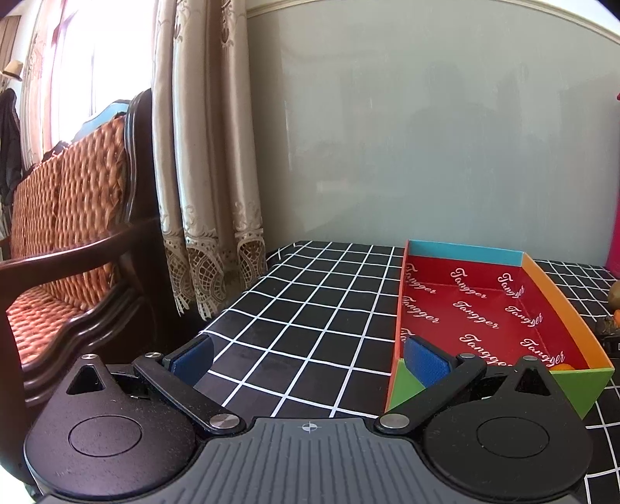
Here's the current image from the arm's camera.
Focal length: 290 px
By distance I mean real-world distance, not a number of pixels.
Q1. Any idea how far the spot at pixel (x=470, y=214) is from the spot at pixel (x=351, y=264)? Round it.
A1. about 0.26 m

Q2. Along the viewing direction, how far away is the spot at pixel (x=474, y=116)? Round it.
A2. about 0.42 m

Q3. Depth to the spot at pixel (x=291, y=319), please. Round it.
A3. about 0.31 m

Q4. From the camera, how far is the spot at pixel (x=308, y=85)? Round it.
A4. about 0.50 m

